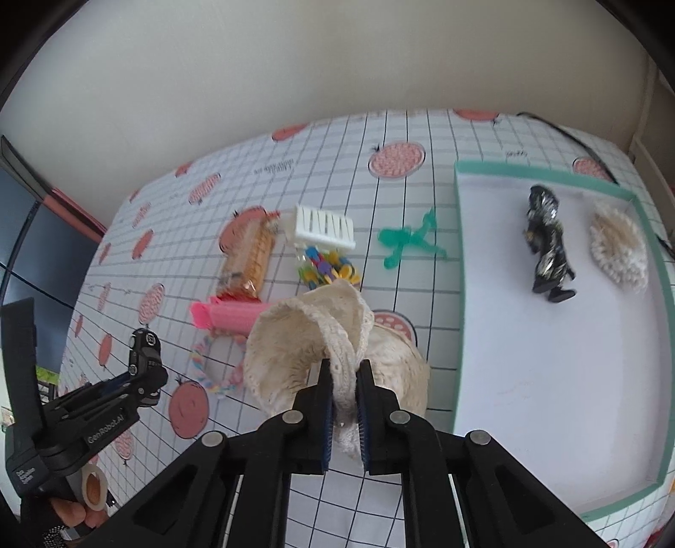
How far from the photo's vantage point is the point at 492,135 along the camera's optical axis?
24.9 cm

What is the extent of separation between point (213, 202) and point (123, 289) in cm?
24.9

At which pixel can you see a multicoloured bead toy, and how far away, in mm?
[326, 270], 183 mm

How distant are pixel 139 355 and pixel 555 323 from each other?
1.099ft

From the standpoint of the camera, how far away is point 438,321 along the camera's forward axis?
178 millimetres

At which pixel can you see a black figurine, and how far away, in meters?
[547,245], 0.144 meters

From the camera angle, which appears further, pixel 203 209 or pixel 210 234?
pixel 203 209

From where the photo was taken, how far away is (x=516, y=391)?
5.22 inches

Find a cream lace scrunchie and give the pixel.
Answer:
[303, 346]

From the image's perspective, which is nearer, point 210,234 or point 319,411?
point 319,411

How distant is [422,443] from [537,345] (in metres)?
0.143

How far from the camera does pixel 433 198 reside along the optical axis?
9.09 inches

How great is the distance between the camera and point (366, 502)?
13.0cm

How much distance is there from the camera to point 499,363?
0.479 feet

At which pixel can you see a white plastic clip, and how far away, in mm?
[322,225], 199 mm

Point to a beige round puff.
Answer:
[619, 249]

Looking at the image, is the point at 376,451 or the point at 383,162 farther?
the point at 383,162

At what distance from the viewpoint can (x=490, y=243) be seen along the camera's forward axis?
188 millimetres

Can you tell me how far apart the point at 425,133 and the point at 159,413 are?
0.468 metres

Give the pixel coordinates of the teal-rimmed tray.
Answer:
(460,296)

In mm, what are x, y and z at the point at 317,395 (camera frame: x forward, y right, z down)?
(87, -7, 44)

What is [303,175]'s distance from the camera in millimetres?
309

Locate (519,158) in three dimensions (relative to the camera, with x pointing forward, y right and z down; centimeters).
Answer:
(22.2, 20.3, -13.6)
